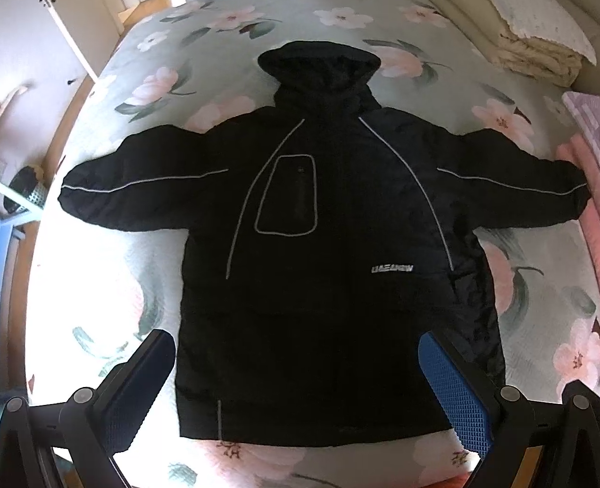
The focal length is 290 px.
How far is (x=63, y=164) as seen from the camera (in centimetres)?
62.5

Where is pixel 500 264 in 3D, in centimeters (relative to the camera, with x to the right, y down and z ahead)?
(38.8, 3.9, 47.0)

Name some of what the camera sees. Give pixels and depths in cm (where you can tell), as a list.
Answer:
- bed (107, 302): 48.0 cm
- folded cream quilt (504, 19)
- black jacket (334, 255): 47.6 cm
- pocket (287, 194): 52.0 cm

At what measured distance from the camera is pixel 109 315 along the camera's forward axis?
471 mm

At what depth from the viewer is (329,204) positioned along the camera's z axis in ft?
1.670

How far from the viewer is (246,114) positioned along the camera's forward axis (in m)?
0.581

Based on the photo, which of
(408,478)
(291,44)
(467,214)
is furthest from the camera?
(291,44)

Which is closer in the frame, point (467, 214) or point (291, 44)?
point (467, 214)

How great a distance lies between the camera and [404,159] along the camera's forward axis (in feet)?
1.745

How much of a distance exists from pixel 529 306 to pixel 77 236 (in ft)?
3.239

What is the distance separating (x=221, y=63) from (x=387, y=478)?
3.429ft

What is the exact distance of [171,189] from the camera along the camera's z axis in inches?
20.19

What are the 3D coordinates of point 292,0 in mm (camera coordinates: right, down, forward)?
(-31, -961, 858)

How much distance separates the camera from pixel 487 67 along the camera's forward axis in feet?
2.268

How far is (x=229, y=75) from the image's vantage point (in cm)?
67.8

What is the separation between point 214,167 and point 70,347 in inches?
19.46

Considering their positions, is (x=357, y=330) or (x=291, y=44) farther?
(x=291, y=44)

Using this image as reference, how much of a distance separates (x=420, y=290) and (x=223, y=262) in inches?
13.00
